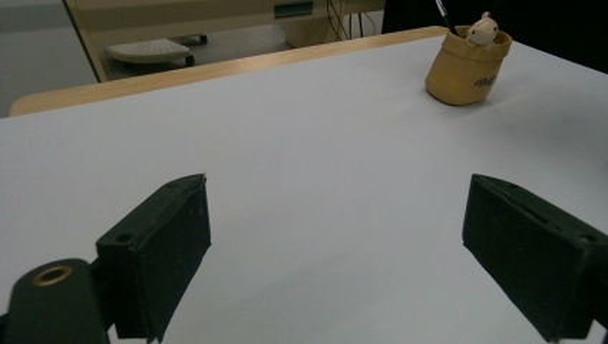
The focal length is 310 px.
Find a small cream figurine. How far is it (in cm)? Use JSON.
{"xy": [482, 32], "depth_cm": 33.0}
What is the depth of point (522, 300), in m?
0.08
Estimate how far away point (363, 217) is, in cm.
25.2
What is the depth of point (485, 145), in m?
0.33
